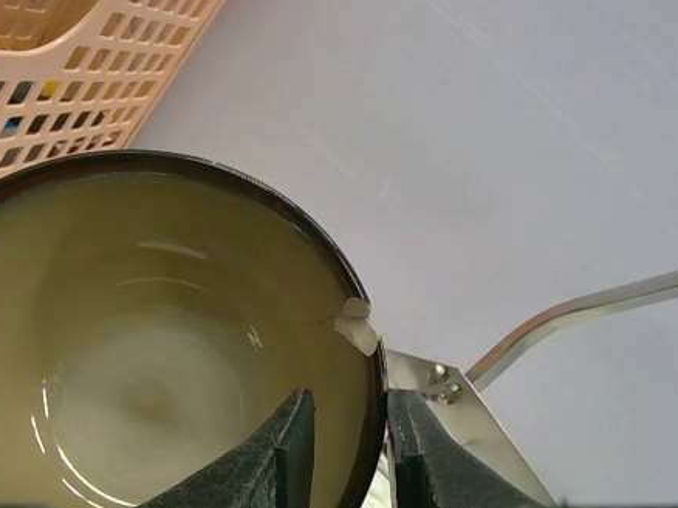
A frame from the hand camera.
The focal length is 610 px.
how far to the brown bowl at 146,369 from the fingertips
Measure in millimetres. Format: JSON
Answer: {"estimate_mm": 62}
